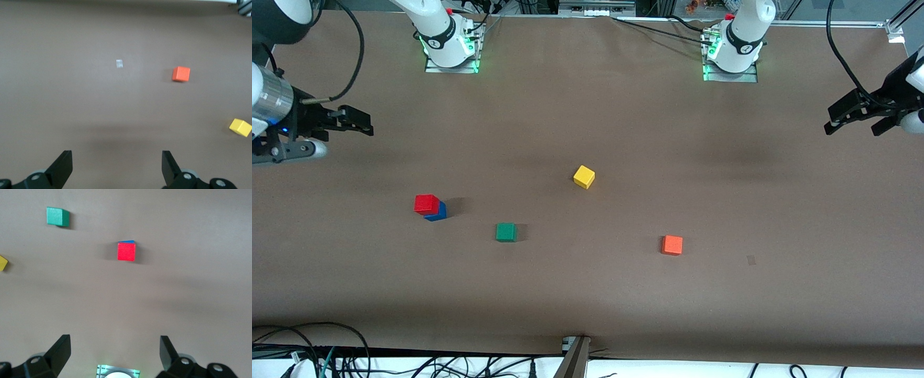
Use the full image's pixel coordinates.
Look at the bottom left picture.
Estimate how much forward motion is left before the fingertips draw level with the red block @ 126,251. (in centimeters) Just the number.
29.0

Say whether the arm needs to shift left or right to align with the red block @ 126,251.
right

